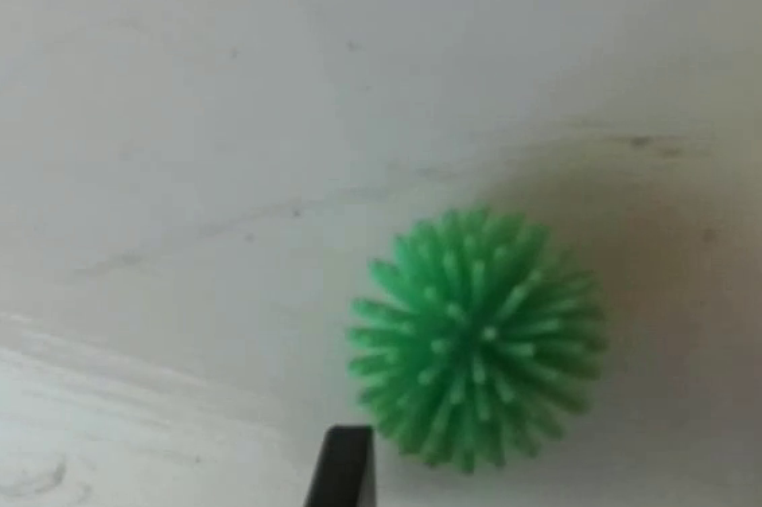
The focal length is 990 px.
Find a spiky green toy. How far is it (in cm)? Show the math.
Pixel: (479, 347)
Edge pixels: (454, 463), (499, 217)
Size in pixels = √((499 − 454)² + (463 − 217)²) = 250 px
Actual size ≈ 3.7 cm
Depth = focal length × actual size / size in pixels = 990 × 3.7 / 250 = 14.7 cm
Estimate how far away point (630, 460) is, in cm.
17.1
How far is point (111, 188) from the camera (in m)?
0.17
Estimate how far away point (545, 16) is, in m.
0.16
